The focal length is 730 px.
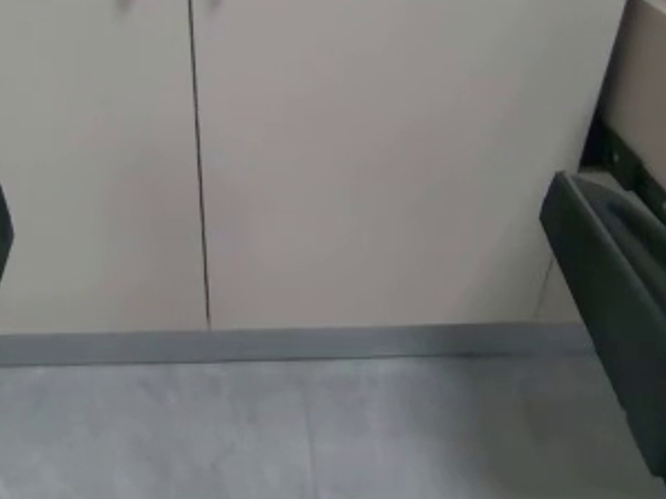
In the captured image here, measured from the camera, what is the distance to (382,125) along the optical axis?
0.76 meters

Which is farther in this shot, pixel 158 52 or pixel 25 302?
pixel 25 302

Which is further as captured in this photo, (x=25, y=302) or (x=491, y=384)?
(x=491, y=384)

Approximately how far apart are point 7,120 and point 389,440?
1.973ft

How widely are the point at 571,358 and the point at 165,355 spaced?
570 mm

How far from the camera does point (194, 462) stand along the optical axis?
0.90 metres

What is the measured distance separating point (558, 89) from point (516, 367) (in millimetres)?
439

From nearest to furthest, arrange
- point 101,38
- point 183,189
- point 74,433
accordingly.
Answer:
point 101,38 → point 183,189 → point 74,433

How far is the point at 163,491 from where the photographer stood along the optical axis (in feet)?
2.83

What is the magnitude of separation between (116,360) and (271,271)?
0.29 m

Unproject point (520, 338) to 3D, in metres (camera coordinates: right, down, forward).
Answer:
(0.256, 0.124, 1.068)

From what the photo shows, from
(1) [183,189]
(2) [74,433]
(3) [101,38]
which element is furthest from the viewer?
(2) [74,433]

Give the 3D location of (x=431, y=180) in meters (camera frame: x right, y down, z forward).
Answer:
(0.103, -0.075, 0.813)

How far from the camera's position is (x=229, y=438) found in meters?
0.93

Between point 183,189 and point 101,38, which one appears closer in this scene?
point 101,38

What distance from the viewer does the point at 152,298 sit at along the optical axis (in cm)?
87.1

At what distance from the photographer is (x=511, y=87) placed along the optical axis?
75.4 centimetres

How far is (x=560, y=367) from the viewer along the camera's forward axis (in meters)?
1.06

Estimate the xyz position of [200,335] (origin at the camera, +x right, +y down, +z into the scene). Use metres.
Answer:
(-0.185, 0.119, 0.983)

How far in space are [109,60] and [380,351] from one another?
0.57m

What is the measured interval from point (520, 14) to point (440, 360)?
515mm

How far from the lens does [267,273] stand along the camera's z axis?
868 millimetres

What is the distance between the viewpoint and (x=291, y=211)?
816 mm
